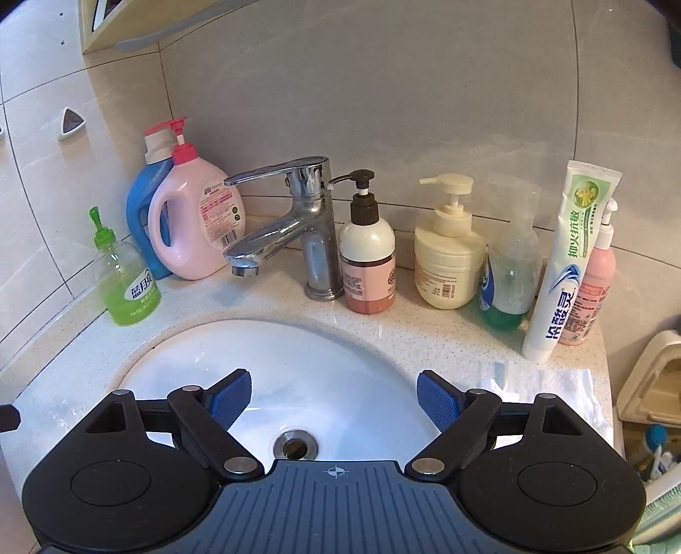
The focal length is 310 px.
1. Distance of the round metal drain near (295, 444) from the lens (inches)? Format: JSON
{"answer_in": 16.1}
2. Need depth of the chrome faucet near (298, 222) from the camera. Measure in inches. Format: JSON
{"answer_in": 11.9}
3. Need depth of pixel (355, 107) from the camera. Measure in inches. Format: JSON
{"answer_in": 12.9}
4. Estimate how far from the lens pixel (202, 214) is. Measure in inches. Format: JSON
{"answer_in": 15.9}
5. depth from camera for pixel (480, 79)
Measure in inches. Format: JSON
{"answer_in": 9.6}
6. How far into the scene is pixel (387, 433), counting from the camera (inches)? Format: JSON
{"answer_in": 12.9}
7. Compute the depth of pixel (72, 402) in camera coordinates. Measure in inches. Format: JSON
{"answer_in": 10.9}
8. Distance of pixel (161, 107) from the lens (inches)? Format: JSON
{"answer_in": 16.8}
